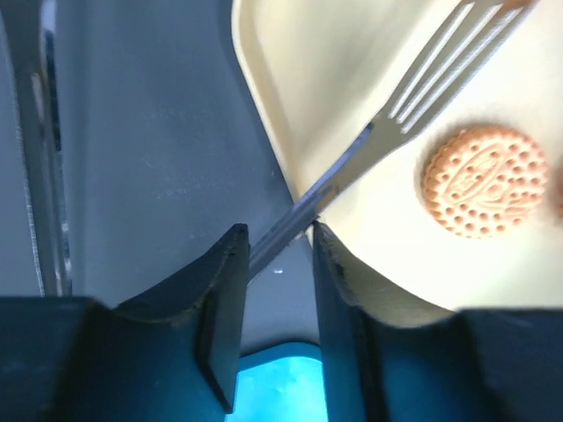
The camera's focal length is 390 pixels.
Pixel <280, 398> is 0.0 cm above the table.
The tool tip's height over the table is 2.8 cm.
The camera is 16.2 cm above the table.
